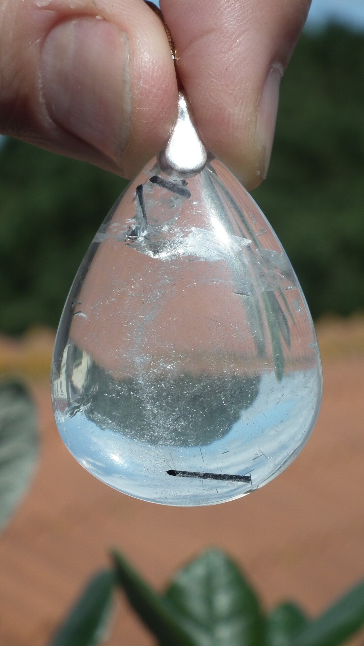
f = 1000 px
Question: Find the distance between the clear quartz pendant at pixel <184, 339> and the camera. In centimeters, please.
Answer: The depth is 10.3cm.

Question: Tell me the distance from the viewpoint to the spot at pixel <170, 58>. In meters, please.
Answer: 0.111m or so.

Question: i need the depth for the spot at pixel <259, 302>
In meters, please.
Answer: 0.106m.

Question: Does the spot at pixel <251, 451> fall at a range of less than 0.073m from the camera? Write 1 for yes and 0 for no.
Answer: 0

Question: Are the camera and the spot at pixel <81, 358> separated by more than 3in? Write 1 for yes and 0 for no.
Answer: 1

